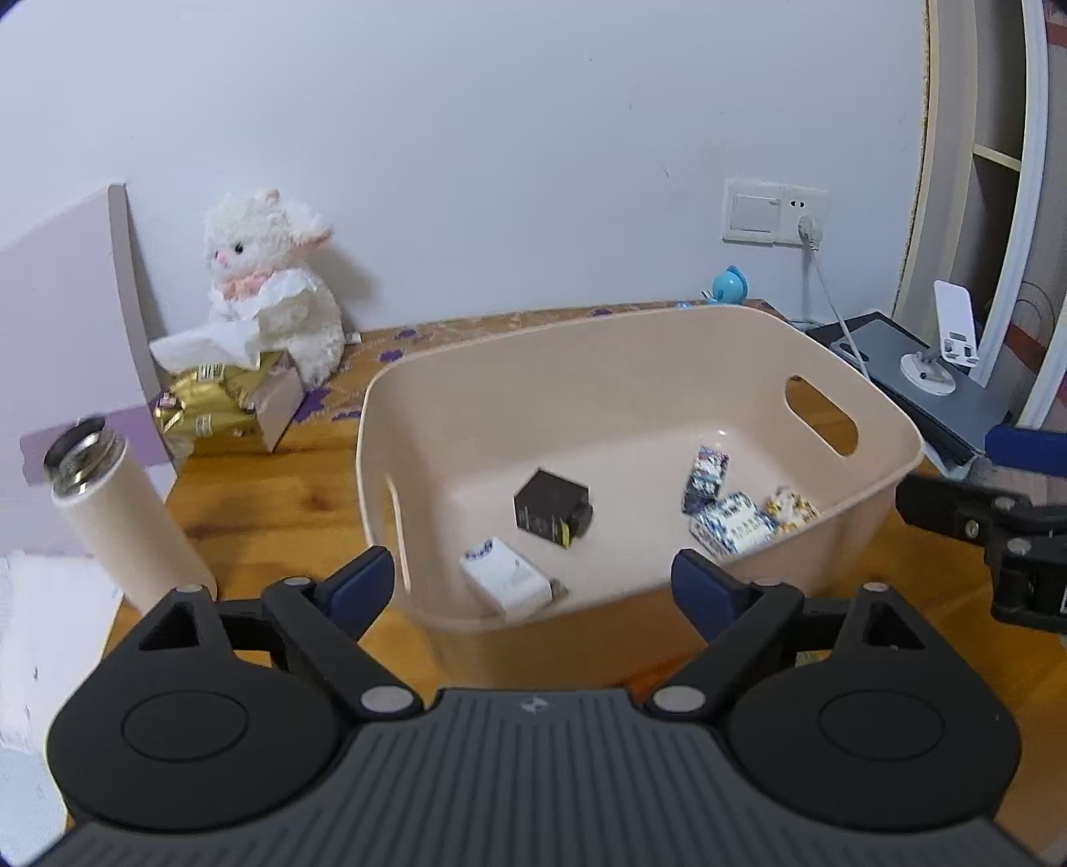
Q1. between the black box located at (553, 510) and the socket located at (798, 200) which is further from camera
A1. the socket

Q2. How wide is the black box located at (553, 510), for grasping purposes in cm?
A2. approximately 5.1 cm

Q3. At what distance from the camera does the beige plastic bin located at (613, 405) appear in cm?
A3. approximately 37.1 cm

